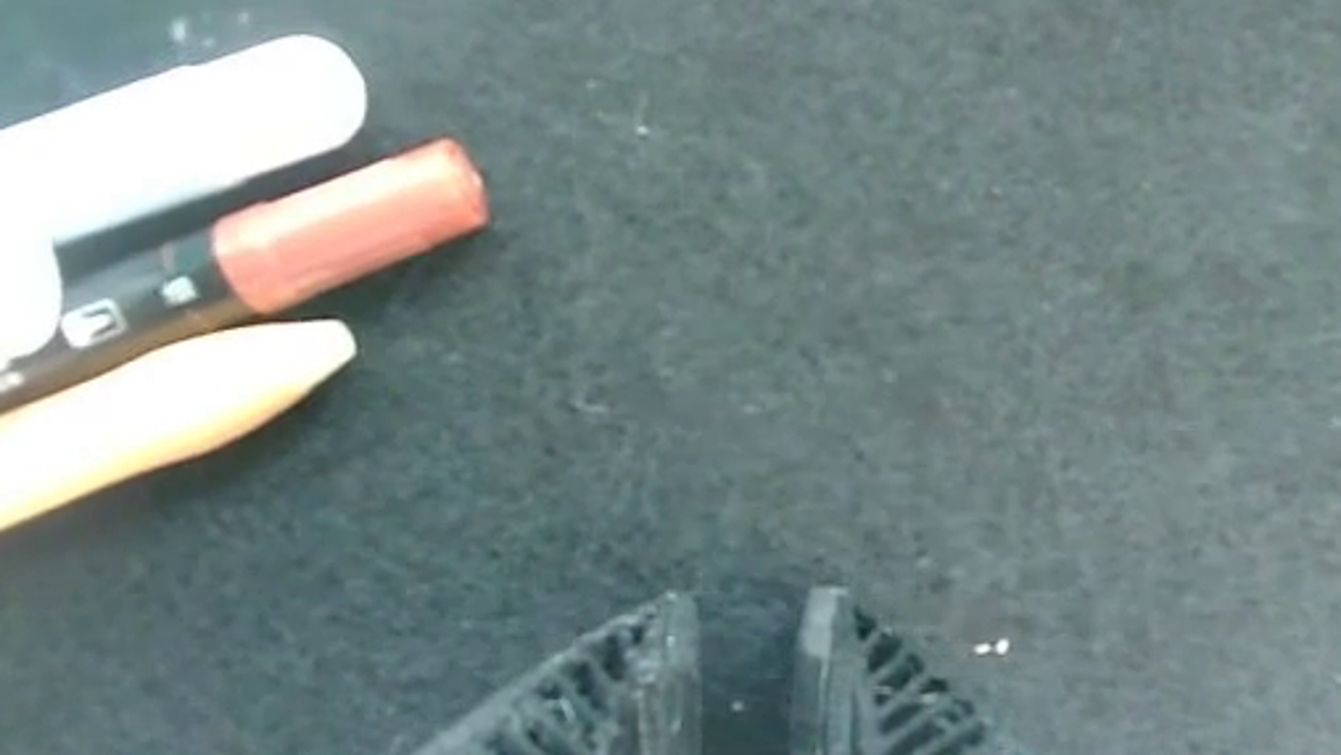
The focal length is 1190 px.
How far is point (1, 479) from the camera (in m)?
0.13
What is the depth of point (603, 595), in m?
0.14
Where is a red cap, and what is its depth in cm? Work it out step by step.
Pixel: (349, 225)
Endpoints: (222, 276), (477, 174)
Span in the image = sqrt((477 - 222)^2 + (276 - 174)^2) = 275 px
Physical span: about 3.0 cm
Depth = focal length * physical span / span in the image = 1190 * 3.0 / 275 = 13.0 cm
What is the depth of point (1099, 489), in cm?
13.8
